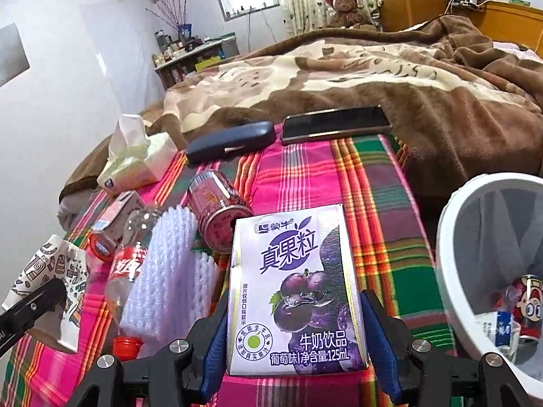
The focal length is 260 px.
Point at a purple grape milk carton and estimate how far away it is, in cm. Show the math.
Pixel: (295, 272)
Endpoints: (229, 296), (356, 287)
Span in pixels = √((356 − 229)² + (296 − 287)²) = 127 px
Real span ≈ 4.8 cm
Distance from the camera = focal length × real span / span in pixels = 260 × 4.8 / 127 = 9.8 cm
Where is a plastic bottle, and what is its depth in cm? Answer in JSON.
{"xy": [126, 267], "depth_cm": 16.9}
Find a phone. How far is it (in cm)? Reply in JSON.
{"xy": [336, 124], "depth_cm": 34.3}
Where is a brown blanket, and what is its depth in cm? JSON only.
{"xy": [430, 77], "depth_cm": 53.4}
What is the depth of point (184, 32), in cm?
184.3
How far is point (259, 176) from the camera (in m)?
0.31
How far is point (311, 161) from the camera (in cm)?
30.7
